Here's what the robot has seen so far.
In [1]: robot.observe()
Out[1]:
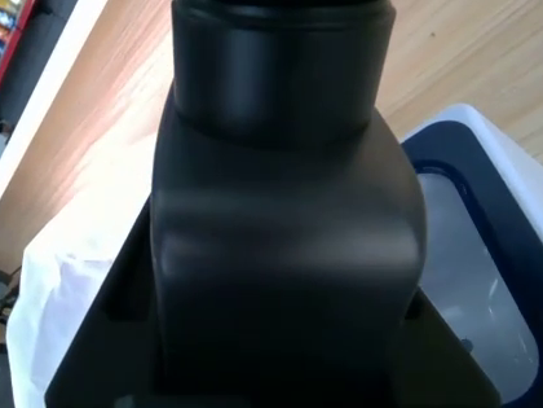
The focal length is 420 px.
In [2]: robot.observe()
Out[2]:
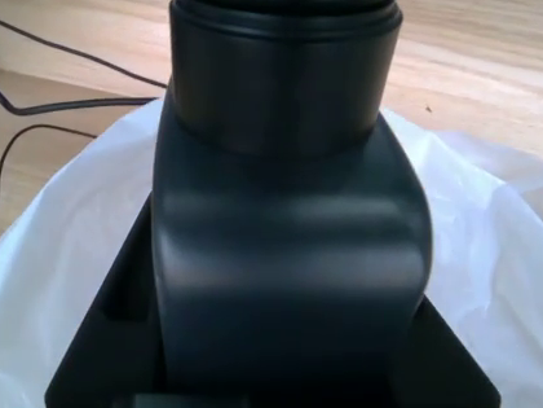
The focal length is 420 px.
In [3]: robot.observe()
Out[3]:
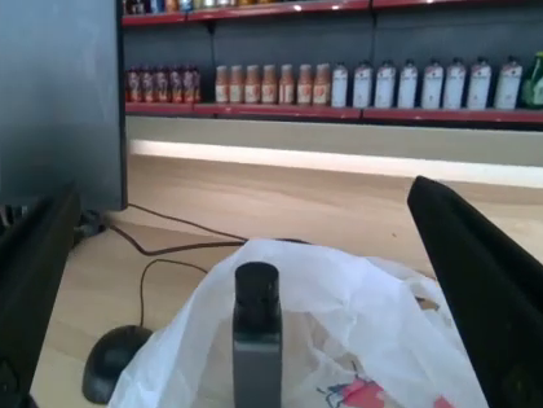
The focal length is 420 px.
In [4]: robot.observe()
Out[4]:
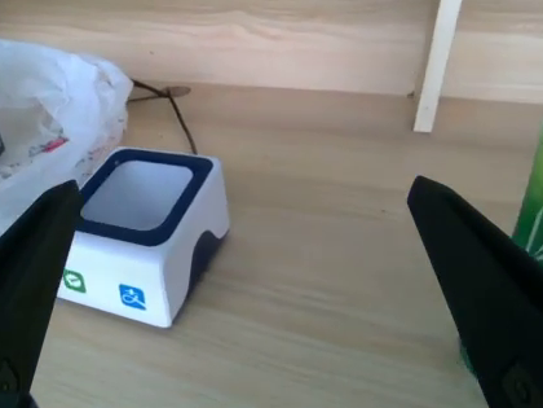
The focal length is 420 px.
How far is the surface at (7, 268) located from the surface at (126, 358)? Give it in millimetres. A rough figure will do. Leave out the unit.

197

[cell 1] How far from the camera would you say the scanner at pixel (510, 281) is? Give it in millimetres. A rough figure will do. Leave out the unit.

119

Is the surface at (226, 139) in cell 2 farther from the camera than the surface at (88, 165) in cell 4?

Nope

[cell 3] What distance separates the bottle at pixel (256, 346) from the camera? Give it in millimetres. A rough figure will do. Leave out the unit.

292

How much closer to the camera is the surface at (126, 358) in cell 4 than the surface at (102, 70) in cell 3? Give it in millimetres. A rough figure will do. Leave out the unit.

207

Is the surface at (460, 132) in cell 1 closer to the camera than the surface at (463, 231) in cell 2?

Yep

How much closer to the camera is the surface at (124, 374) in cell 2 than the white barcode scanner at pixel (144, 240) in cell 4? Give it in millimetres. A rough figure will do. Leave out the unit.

192

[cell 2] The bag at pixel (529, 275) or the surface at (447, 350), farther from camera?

bag at pixel (529, 275)

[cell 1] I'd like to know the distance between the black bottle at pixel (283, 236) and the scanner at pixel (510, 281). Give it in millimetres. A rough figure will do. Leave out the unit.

87

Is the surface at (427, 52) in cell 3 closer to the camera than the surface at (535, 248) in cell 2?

Nope

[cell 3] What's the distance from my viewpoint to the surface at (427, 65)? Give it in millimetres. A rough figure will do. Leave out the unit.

1857

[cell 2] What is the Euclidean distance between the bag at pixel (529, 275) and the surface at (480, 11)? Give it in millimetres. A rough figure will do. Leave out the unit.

202

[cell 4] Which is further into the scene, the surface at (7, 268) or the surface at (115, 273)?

surface at (115, 273)

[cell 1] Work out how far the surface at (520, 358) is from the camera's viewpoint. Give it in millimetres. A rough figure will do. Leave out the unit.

111

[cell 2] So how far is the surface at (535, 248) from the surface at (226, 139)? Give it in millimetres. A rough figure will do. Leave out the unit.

183

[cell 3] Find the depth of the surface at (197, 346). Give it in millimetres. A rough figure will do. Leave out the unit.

344

